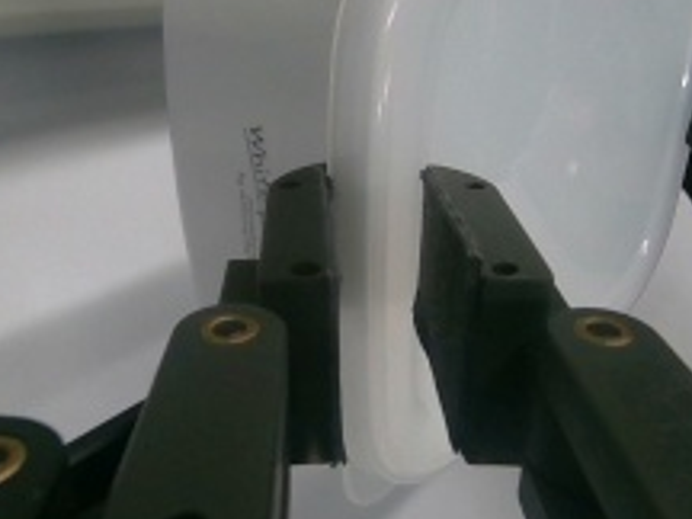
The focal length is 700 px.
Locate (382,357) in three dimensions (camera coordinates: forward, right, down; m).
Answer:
(0.111, 0.006, 0.015)

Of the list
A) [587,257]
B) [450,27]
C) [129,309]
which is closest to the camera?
[450,27]

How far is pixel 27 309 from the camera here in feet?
0.687

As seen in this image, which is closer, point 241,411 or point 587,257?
point 241,411

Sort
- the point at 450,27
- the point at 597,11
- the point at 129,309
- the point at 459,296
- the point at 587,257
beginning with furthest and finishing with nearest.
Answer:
the point at 129,309, the point at 587,257, the point at 597,11, the point at 450,27, the point at 459,296

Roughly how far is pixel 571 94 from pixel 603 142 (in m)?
0.018

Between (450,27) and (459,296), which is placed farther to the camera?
(450,27)

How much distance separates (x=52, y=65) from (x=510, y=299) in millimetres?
225

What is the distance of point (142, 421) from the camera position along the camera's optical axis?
61mm

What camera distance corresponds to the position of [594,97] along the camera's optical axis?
164mm

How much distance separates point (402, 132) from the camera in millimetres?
103

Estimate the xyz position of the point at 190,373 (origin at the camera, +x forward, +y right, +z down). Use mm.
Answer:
(67, -15, 11)

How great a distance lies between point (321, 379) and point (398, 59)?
0.158ft

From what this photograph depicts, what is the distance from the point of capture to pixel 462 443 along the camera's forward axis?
0.289 feet

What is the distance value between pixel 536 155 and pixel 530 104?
0.58 inches

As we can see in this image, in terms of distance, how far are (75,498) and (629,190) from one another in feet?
0.519

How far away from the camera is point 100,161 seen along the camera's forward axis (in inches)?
9.67

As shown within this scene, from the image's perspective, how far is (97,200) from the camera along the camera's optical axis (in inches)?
9.41

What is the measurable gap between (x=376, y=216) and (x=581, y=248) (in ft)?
0.319

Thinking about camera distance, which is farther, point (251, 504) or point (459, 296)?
point (459, 296)

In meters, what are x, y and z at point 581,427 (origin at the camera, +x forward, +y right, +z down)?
(0.064, 0.022, 0.015)

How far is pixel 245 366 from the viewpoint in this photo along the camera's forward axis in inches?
2.65

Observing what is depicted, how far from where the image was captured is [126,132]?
0.844ft
